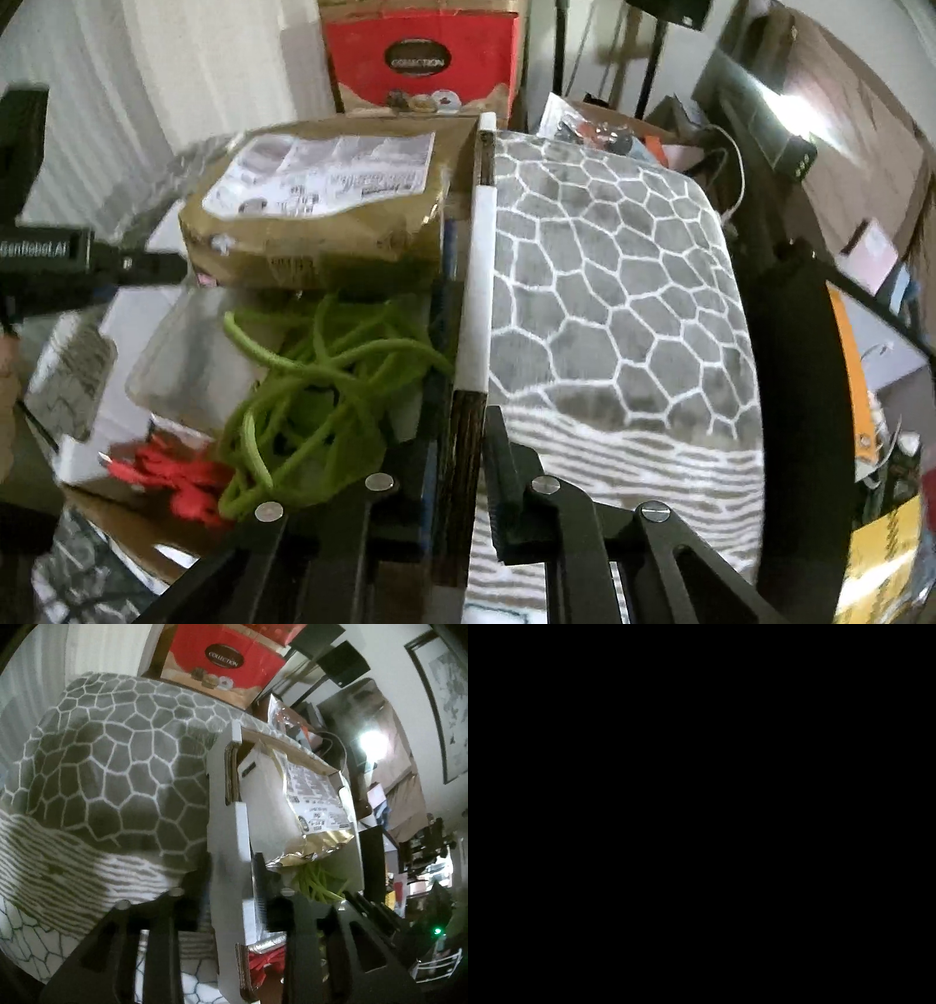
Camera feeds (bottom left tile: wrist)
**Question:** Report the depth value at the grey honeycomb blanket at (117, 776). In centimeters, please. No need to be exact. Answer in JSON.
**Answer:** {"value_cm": 14}

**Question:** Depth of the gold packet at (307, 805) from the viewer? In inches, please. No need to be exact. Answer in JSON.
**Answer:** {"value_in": 6}

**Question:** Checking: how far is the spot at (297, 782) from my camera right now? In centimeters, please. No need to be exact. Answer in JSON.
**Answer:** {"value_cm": 16}

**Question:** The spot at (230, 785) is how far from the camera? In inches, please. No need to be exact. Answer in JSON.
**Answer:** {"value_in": 5}

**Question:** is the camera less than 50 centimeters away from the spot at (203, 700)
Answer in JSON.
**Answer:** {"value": true}

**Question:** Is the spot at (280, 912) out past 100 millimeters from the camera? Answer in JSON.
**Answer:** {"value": false}

